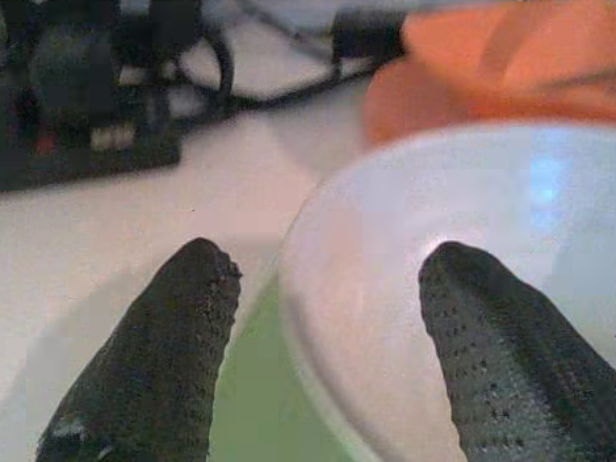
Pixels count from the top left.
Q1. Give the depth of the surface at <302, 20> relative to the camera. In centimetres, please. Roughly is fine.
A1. Approximately 49 centimetres

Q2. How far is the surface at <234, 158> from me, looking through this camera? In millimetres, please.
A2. Approximately 334 millimetres

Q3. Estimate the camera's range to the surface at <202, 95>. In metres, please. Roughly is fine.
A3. Approximately 0.38 metres

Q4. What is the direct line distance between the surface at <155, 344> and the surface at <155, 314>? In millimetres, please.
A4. Approximately 7 millimetres

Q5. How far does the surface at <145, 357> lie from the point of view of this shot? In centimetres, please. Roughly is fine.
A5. Approximately 7 centimetres

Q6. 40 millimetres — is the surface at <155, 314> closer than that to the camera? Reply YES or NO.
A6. NO

